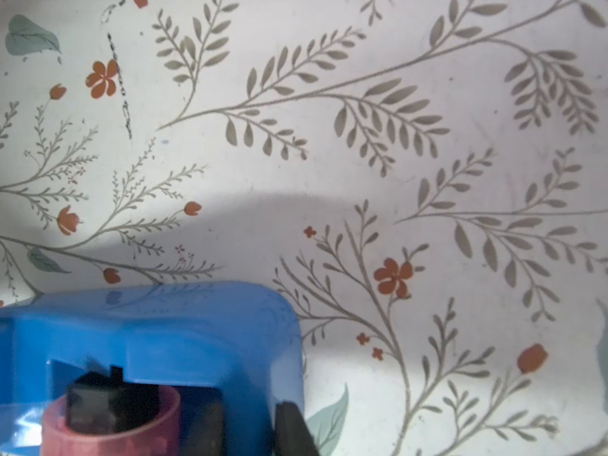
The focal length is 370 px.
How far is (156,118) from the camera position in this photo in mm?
148

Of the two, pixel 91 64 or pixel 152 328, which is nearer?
pixel 152 328

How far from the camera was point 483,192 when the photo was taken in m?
0.14

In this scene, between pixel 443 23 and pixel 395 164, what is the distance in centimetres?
5.0

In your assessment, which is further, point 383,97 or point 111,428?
point 383,97

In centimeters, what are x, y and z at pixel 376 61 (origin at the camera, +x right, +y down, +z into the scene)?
(2.6, -5.8, 14.1)

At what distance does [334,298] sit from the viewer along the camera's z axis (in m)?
0.14

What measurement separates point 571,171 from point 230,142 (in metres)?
0.12

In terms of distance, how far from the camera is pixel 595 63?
13.5 cm

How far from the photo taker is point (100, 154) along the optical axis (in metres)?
0.15

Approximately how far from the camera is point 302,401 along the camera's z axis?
13.5cm

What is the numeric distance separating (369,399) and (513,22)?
132 mm

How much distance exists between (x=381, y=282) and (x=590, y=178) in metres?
0.07

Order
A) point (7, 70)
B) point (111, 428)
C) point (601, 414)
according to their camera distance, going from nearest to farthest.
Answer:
point (111, 428), point (601, 414), point (7, 70)

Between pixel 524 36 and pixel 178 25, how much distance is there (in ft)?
0.42

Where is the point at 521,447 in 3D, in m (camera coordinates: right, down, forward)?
(0.068, 0.066, 0.134)

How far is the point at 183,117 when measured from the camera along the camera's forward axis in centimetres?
14.7

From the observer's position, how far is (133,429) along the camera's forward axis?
9.0 cm

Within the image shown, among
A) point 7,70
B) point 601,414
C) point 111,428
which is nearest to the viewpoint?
point 111,428

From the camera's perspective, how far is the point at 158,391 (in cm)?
10.1

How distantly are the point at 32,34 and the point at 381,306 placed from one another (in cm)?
19.0

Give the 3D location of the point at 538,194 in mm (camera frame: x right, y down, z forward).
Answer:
(76, -11, 136)

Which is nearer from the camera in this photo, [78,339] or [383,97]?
[78,339]
